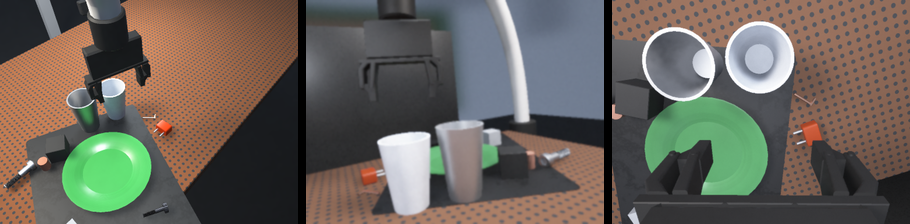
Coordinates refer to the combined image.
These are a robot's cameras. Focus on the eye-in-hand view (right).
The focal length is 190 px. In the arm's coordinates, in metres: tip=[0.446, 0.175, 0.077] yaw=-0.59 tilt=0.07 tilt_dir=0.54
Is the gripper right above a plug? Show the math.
Plug: at (809, 132)
Where the gripper would land: (759, 108)
Offset right in the picture ≈ 0.076 m
Offset up in the picture ≈ -0.034 m
Picture right, in the arm's axes = (cos(yaw), sin(yaw)) = (cos(-0.59), sin(-0.59)) = (0.831, -0.556)
Picture up, in the arm's axes = (-sin(yaw), cos(yaw)) = (0.556, 0.831)
Move = offset right · picture right + offset up · picture up = 0.076 · (0.831, -0.556) + (-0.034) · (0.556, 0.831) = (0.044, -0.071) m
Goal = tip + move = (0.446, 0.175) + (0.044, -0.071) = (0.490, 0.104) m
Length of the move = √(0.044² + (-0.071)²) = 0.084 m
Lined up (within 0.02 m)? 0.084 ≥ 0.02, so no
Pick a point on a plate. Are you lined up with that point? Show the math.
Plate: at (726, 137)
Where the gripper would land: (759, 108)
Offset right in the picture ≈ -0.054 m
Offset up in the picture ≈ -0.048 m
Picture right, in the arm's axes = (cos(yaw), sin(yaw)) = (cos(-0.59), sin(-0.59)) = (0.831, -0.556)
Picture up, in the arm's axes = (-sin(yaw), cos(yaw)) = (0.556, 0.831)
Move = offset right · picture right + offset up · picture up = -0.054 · (0.831, -0.556) + (-0.048) · (0.556, 0.831) = (-0.072, -0.010) m
Goal = tip + move = (0.446, 0.175) + (-0.072, -0.010) = (0.374, 0.165) m
Length of the move = √((-0.072)² + (-0.010)²) = 0.073 m
Lined up (within 0.02 m)? 0.073 ≥ 0.02, so no
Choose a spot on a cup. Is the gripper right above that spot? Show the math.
Cup: at (759, 57)
Where the gripper would land: (759, 108)
Offset right in the picture ≈ -0.001 m
Offset up in the picture ≈ 0.077 m
Picture right, in the arm's axes = (cos(yaw), sin(yaw)) = (cos(-0.59), sin(-0.59)) = (0.831, -0.556)
Picture up, in the arm's axes = (-sin(yaw), cos(yaw)) = (0.556, 0.831)
Move = offset right · picture right + offset up · picture up = -0.001 · (0.831, -0.556) + 0.077 · (0.556, 0.831) = (0.042, 0.065) m
Goal = tip + move = (0.446, 0.175) + (0.042, 0.065) = (0.488, 0.240) m
Length of the move = √(0.042² + 0.065²) = 0.077 m
Lined up (within 0.02 m)? 0.077 ≥ 0.02, so no
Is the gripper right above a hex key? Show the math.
Hex key: at (805, 100)
Where the gripper would land: (759, 108)
Offset right in the picture ≈ 0.070 m
Offset up in the picture ≈ 0.013 m
Picture right, in the arm's axes = (cos(yaw), sin(yaw)) = (cos(-0.59), sin(-0.59)) = (0.831, -0.556)
Picture up, in the arm's axes = (-sin(yaw), cos(yaw)) = (0.556, 0.831)
Move = offset right · picture right + offset up · picture up = 0.070 · (0.831, -0.556) + 0.013 · (0.556, 0.831) = (0.065, -0.028) m
Goal = tip + move = (0.446, 0.175) + (0.065, -0.028) = (0.511, 0.147) m
Length of the move = √(0.065² + (-0.028)²) = 0.071 m
Lined up (within 0.02 m)? 0.071 ≥ 0.02, so no
